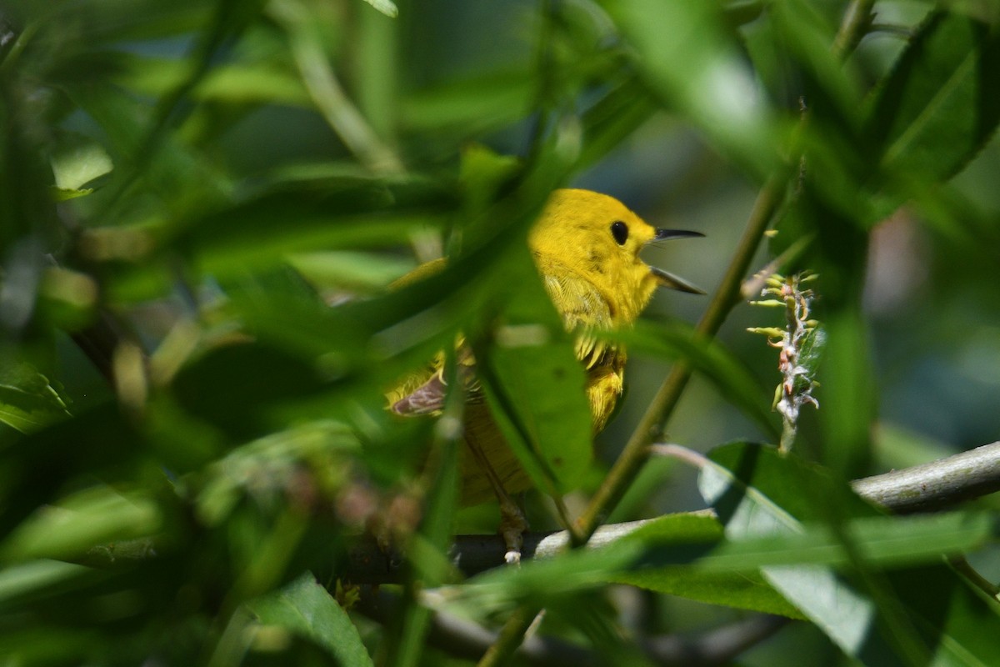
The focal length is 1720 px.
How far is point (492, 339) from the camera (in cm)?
34.6
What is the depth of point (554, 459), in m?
0.36
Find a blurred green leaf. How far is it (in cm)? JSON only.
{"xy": [696, 576], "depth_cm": 36.7}
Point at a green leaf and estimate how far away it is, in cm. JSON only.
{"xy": [309, 223], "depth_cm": 32.3}
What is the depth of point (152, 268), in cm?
32.1
